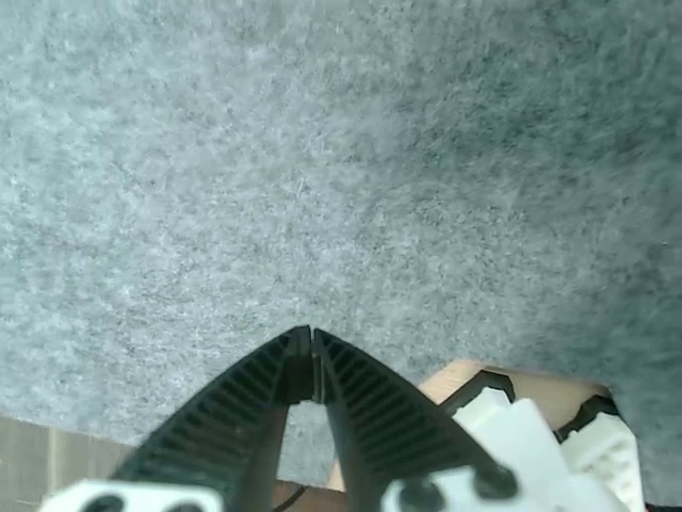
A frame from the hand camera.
Depth estimate for point (83, 25), please. A rough figure will do. -> Roughly 181mm.
Depth estimate for point (428, 369), please. A rough figure will do. -> Roughly 219mm.
Depth estimate for point (363, 399), please. A rough figure will do. -> Roughly 101mm.
Depth estimate for point (529, 358), please. A rough figure will do. -> Roughly 216mm.
Depth estimate for point (497, 42), please. A rough figure will do. -> Roughly 177mm.
Depth estimate for point (239, 304), please. A rough figure will do. -> Roughly 216mm.
the depth at point (290, 116)? A rough figure will do. -> Roughly 188mm.
What's the length of the vector from point (529, 358) to point (239, 304)? A rough figure will do. -> Roughly 132mm.
